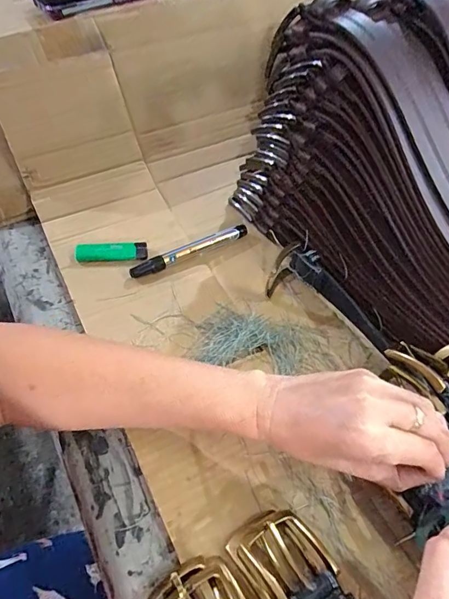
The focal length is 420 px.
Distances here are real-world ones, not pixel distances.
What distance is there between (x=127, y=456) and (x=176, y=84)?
0.479 metres

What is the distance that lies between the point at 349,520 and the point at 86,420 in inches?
8.30

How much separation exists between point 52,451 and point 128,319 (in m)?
0.902

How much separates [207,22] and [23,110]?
270mm

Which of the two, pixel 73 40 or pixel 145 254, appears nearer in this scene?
pixel 145 254

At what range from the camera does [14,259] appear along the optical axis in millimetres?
488

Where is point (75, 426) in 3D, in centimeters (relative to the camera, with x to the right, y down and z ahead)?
(-11.0, 9.3, 31.1)

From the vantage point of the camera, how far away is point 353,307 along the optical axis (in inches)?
17.11

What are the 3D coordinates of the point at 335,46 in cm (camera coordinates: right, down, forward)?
(9.4, -21.3, 36.0)

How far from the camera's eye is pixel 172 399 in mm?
294

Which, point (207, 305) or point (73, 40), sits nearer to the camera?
point (207, 305)

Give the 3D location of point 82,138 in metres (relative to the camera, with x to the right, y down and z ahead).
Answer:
(-0.178, -0.203, 0.530)

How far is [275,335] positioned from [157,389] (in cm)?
15.6

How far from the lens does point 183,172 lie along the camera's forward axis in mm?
575

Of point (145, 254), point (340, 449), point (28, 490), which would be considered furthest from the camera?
point (28, 490)

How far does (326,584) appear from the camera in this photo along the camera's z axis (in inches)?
10.59

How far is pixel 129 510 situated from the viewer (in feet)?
1.043

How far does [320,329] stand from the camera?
0.431 meters

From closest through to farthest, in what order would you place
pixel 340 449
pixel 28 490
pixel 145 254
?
pixel 340 449
pixel 145 254
pixel 28 490

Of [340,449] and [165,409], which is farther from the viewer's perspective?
[165,409]

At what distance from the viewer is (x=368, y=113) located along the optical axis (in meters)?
0.374

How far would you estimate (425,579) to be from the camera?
0.225 metres

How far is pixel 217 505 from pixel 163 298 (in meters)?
0.210
